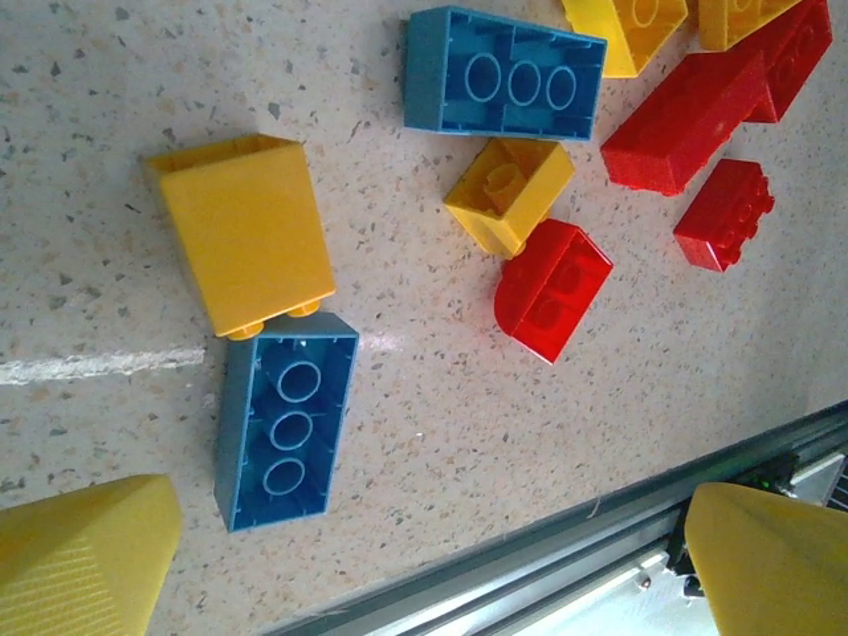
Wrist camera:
Input: With two side-by-side cameras at this spot, which would have the smaller pixel offset between views: the yellow lego at pixel (240, 199) or the small red lego at pixel (549, 285)?
Output: the small red lego
Input: Facing the lens head-on, would the blue lego at pixel (286, 383) be off to your right or left?
Output: right
Input: Rejecting the object shown higher in the frame, which of the small red lego at pixel (549, 285) or the blue lego at pixel (286, 383) would be chosen?
Output: the blue lego
Input: If a robot misplaced the yellow lego at pixel (240, 199) onto the small red lego at pixel (549, 285)'s location, which direction in the image fixes it, right or left?
Output: left
Input: Would the small red lego at pixel (549, 285) lead if the yellow lego at pixel (240, 199) and the small red lego at pixel (549, 285) got reeled in toward the camera together?
Output: no
Input: Which edge of the image, left or right, should be trimmed inward to remove the small red lego at pixel (549, 285) while keeping the yellow lego at pixel (240, 199)?
Output: right
